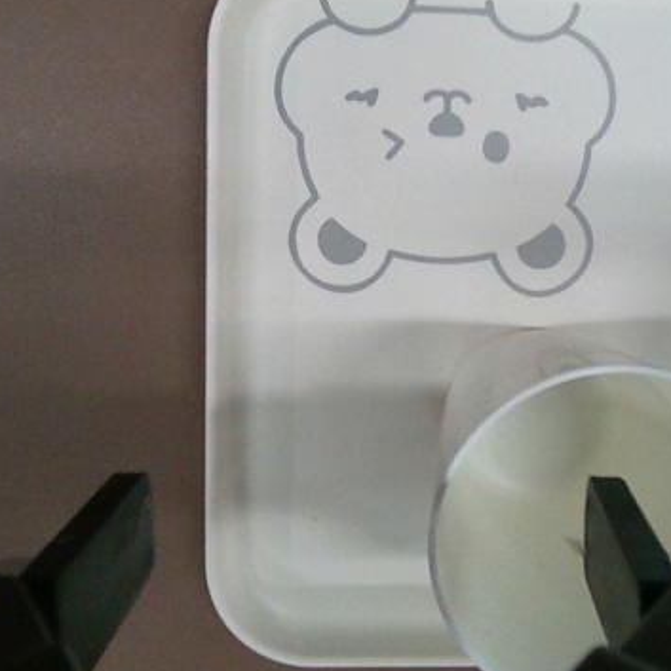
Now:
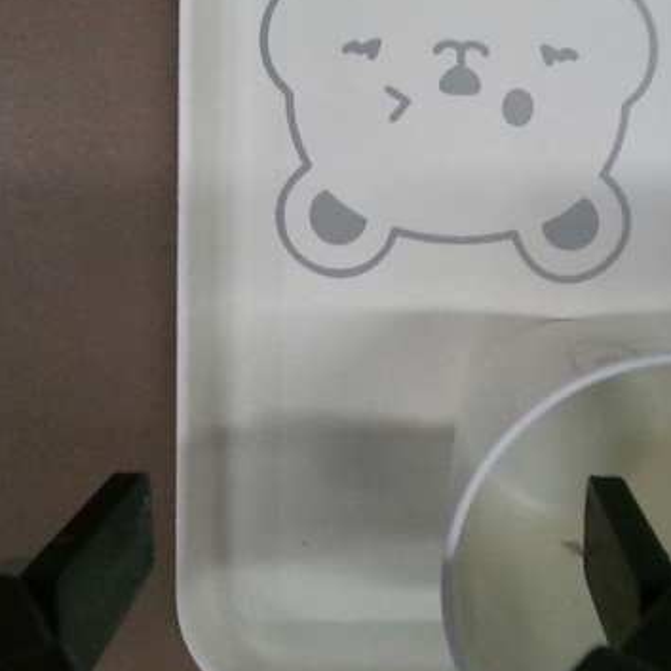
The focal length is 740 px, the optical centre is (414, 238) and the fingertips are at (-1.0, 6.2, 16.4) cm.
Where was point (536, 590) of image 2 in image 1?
[509, 556]
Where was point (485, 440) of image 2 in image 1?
[466, 428]
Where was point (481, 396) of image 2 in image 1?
[463, 393]
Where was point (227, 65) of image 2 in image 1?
[247, 113]
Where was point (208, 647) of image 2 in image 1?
[231, 602]
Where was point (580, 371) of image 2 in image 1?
[546, 375]
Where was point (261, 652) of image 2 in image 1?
[277, 611]
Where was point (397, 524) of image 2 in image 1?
[391, 501]
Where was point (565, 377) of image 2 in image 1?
[533, 379]
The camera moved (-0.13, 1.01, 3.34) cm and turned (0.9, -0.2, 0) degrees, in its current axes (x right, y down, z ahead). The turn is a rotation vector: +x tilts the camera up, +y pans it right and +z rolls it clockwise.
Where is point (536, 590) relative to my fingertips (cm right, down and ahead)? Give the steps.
Match in image 1: (509, 556)
Lens distortion: small
With the camera's turn undone = (509, 556) rotated by (-0.9, 0.2, 0) degrees = (512, 570)
Parallax in x = 512 − 536 = -24 px
Pixels from centre = 512 − 414 = 98 px
Depth = (focal length × move right − pixels from centre × move ahead) ÷ parallax = (740 × (-0.13) − 98 × 3.34) ÷ (-24) = (-96.2 − 327.32) ÷ (-24) = -423.52 ÷ (-24) = 17.6 cm
Right of the camera = (x − centre x) × depth ÷ focal length = (536 − 414) × 17.6 ÷ 740 = 2.9 cm
Down from the camera = (y − centre y) × depth ÷ focal length = (590 − 238) × 17.6 ÷ 740 = 8.4 cm
From the fingertips = (right, down, depth) − fingertips = (2.9, 8.4, 17.6) − (-1.0, 6.2, 16.4) = (3.9, 2.2, 1.2) cm
Between the fingers? no
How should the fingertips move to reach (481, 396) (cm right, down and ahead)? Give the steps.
Match in image 1: (463, 393)
Lens distortion: small
With the camera's turn undone = (463, 393) rotated by (-0.9, 0.2, 0) degrees = (466, 405)
Parallax in x = 466 − 481 = -15 px
Pixels from centre = 466 − 414 = 52 px
Depth = (focal length × move right − pixels from centre × move ahead) ÷ parallax = (740 × (-0.13) − 52 × 3.34) ÷ (-15) = (-96.2 − 173.68) ÷ (-15) = -269.88 ÷ (-15) = 18.0 cm
Right of the camera = (x − centre x) × depth ÷ focal length = (481 − 414) × 18.0 ÷ 740 = 1.6 cm
Down from the camera = (y − centre y) × depth ÷ focal length = (396 − 238) × 18.0 ÷ 740 = 3.8 cm
From the fingertips = (right, down, depth) − fingertips = (1.6, 3.8, 18.0) − (-1.0, 6.2, 16.4) = (2.6, -2.4, 1.6) cm
Between the fingers? no
